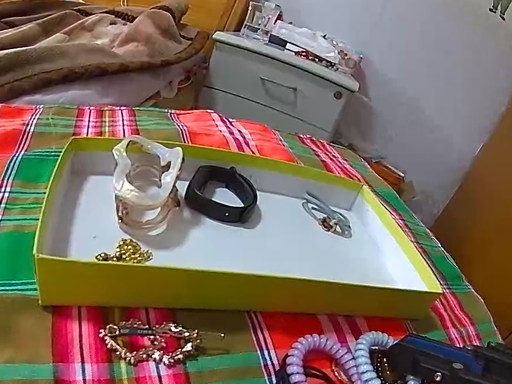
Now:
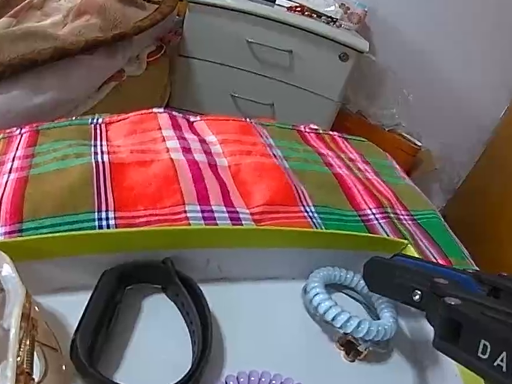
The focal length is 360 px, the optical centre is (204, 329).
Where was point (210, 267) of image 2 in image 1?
[252, 178]
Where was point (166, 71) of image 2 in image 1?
[192, 97]
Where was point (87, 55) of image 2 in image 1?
[137, 74]
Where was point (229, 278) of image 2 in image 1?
[264, 190]
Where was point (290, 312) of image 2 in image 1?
[295, 208]
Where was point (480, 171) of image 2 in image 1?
[457, 201]
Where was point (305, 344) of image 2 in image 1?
[303, 221]
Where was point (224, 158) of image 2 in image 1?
[253, 141]
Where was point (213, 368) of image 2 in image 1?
[256, 217]
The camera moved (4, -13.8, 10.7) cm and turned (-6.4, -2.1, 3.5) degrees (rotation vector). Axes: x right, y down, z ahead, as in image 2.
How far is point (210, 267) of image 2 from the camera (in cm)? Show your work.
Match in image 1: (252, 178)
Lens distortion: too large to triangulate
Depth ≈ 17.1 cm
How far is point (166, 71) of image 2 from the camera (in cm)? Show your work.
Match in image 1: (192, 97)
Lens distortion: too large to triangulate
Depth ≈ 66.8 cm
